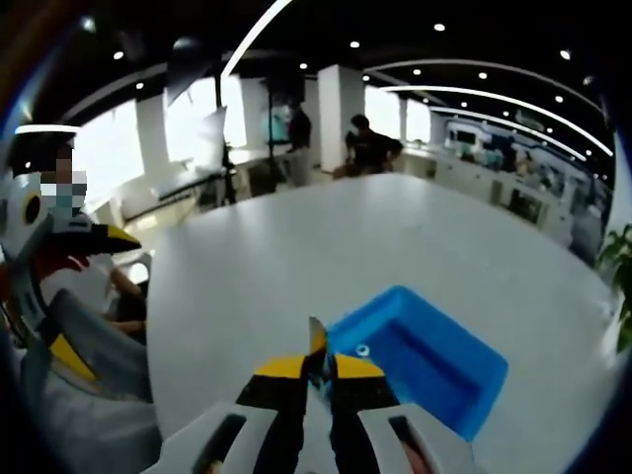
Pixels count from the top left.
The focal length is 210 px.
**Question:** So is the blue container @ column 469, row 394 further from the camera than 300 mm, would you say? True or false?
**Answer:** false

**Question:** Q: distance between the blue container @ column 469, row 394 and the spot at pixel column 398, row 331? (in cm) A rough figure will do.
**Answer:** 13

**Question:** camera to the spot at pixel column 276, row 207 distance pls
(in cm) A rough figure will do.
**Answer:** 61

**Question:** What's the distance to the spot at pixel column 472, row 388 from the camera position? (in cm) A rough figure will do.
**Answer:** 15

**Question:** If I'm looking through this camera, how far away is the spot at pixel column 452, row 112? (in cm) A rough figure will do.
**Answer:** 395

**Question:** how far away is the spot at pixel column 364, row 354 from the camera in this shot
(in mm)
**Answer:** 207

